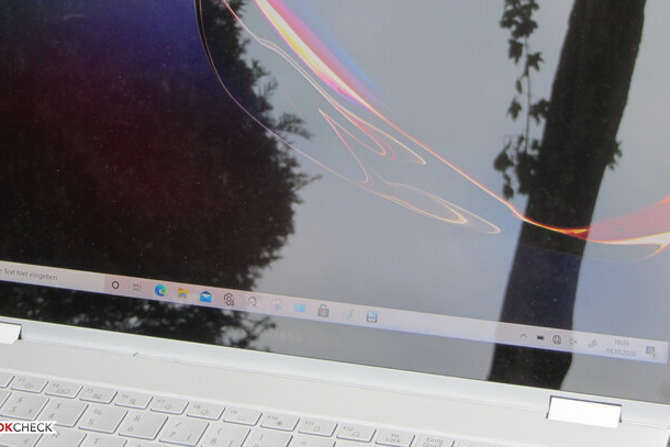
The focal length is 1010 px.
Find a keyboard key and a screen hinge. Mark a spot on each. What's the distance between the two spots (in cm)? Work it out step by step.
Keyboard key: pixel (183, 431), depth ≈ 43.1 cm
Screen hinge: pixel (584, 412), depth ≈ 42.0 cm
Gap across the image ≈ 16.8 cm
Depth gap = 43.1 − 42.0 = 1.1 cm
Total distance = √(gap across the image² + depth gap²) = √(16.8² + 1.1²) = 16.8 cm
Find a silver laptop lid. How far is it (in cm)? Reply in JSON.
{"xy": [328, 110], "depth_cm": 44.2}
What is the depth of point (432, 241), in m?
0.433
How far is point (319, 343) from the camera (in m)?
0.441
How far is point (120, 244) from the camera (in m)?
0.458
